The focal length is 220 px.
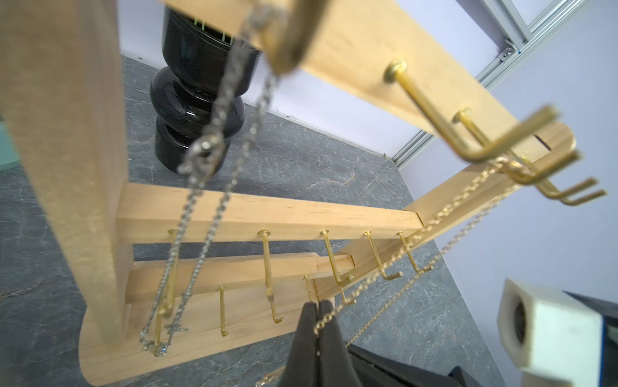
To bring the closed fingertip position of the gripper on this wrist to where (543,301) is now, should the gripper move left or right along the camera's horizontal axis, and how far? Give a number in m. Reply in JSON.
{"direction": "right", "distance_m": 0.090}

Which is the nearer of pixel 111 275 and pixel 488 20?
pixel 111 275

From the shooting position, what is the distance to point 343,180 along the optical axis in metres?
0.50

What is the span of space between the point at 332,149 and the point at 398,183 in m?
0.24

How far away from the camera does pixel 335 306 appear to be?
0.31 meters

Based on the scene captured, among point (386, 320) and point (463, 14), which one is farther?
point (463, 14)

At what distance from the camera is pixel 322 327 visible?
0.08m

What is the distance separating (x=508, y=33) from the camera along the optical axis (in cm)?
47.8

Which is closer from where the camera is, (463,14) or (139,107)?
(139,107)

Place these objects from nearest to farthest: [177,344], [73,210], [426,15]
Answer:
1. [73,210]
2. [177,344]
3. [426,15]

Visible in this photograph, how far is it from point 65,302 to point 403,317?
0.42m

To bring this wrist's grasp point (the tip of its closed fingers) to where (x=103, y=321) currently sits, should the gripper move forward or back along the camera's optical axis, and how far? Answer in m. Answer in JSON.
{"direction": "forward", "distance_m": 0.039}

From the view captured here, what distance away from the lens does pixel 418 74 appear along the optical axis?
6.3 centimetres

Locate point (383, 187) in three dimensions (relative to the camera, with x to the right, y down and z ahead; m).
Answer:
(0.193, -0.009, 0.585)

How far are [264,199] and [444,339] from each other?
1.490 ft

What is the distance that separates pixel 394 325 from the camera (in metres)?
0.35

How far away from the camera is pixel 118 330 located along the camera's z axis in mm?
154

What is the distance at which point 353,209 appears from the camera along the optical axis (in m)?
0.15

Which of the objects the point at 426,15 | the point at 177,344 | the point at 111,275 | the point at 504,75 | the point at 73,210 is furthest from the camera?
the point at 504,75

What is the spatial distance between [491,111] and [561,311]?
74 millimetres

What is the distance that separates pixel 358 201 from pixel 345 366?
1.434ft

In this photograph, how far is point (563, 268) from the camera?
1.360 feet

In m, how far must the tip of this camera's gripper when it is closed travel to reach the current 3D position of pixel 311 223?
0.04

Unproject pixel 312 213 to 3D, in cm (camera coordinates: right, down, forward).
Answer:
(0.1, 1.3, 12.9)

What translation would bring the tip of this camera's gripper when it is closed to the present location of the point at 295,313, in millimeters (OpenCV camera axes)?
(-20, 90, 172)

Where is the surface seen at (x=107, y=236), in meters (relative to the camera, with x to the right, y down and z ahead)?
(-0.072, 0.015, 0.077)

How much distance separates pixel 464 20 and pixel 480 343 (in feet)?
2.09
